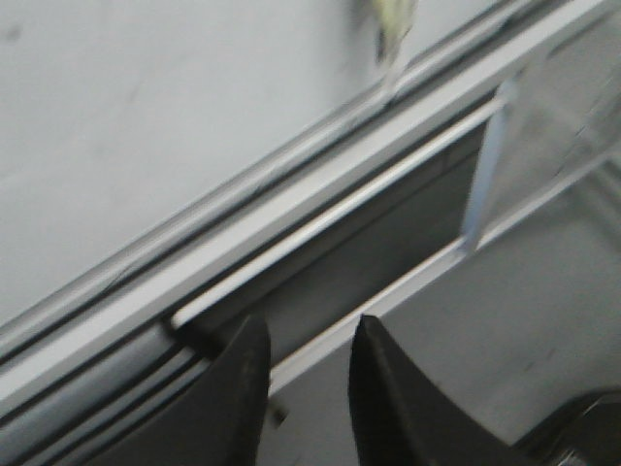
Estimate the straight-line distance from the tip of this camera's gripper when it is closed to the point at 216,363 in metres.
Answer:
0.034

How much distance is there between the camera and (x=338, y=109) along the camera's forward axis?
261 mm

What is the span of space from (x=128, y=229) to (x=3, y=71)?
0.339ft

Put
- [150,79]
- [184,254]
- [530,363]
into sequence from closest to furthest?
[150,79] → [184,254] → [530,363]

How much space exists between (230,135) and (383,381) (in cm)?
17.0

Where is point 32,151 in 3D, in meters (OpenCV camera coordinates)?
(-0.104, -0.023, 0.180)

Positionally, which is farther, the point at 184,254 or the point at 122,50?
the point at 184,254

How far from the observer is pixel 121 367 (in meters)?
0.351

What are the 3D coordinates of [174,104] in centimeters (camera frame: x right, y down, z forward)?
(-5.7, -4.5, 19.9)

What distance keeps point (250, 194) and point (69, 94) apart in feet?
0.383

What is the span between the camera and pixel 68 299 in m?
0.254

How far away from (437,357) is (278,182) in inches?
32.21

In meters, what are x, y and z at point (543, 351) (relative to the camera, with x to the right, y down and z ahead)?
(0.461, 0.274, 0.958)

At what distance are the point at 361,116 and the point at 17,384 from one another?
25.8cm

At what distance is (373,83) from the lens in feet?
0.865

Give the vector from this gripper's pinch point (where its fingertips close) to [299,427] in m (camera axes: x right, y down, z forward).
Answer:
(-0.022, 0.375, 0.803)

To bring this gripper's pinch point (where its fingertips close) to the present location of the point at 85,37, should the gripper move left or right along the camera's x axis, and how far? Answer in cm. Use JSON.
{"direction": "left", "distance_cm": 7.4}

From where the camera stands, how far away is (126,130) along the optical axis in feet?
0.642

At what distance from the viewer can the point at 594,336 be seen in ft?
3.130

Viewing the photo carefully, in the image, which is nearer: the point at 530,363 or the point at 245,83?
the point at 245,83

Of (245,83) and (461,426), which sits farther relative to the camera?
(245,83)

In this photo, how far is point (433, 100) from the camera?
1.025 ft

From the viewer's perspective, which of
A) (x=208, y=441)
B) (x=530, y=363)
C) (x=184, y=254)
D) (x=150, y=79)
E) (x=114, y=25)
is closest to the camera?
(x=208, y=441)

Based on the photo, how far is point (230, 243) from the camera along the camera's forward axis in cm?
30.1

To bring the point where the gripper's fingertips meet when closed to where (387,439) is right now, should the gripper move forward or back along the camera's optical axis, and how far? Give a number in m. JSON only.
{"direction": "back", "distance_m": 0.038}

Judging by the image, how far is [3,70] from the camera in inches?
6.04

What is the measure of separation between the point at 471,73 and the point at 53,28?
0.820 ft
